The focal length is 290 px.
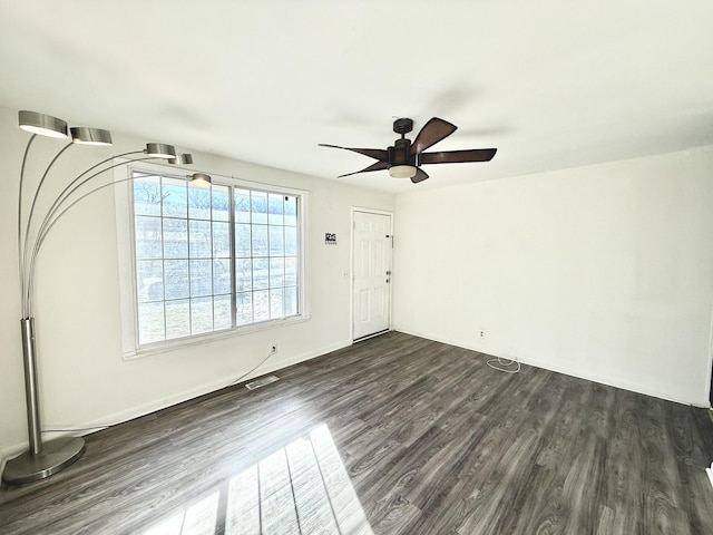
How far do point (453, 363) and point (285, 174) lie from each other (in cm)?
325

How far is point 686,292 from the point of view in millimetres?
2818

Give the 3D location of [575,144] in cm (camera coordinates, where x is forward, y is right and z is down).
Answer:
(264, 200, -113)

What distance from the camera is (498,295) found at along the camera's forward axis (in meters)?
4.04

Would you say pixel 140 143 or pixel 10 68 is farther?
pixel 140 143

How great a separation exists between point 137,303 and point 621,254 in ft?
16.0

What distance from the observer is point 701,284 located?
275 cm

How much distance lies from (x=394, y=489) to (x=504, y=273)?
3.10m

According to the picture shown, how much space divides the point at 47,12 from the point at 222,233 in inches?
80.5

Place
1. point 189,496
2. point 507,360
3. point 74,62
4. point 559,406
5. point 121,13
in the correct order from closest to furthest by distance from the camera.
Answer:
point 121,13 → point 74,62 → point 189,496 → point 559,406 → point 507,360

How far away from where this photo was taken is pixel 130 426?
2477 mm

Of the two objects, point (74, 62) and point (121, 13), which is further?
point (74, 62)

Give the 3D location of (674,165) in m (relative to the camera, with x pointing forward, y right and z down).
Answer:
(2.84, 3.13, -1.00)

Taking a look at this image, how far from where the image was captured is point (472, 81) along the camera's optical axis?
166 centimetres

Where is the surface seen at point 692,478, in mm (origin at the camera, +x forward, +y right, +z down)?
(1920, 2237, 1406)

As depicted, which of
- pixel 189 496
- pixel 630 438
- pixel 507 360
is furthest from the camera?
pixel 507 360

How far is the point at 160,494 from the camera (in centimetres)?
179

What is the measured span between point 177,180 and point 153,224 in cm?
49

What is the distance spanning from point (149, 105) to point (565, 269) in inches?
172

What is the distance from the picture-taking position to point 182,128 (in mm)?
2350

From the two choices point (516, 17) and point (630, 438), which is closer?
point (516, 17)

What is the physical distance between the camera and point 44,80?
5.44 feet

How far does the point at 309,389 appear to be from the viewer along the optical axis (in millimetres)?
3088
